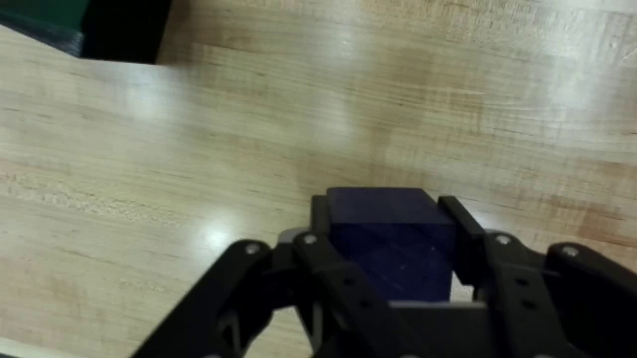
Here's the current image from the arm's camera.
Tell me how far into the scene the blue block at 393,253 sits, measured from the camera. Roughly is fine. ~139 mm.
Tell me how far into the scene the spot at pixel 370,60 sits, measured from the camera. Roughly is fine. ~220 mm.
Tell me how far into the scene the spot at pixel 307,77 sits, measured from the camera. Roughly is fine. ~227 mm.
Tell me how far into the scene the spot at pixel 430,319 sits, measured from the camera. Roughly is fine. ~90 mm.
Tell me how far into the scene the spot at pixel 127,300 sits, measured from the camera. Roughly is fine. ~287 mm.
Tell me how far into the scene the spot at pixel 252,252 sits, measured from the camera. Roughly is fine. ~112 mm.
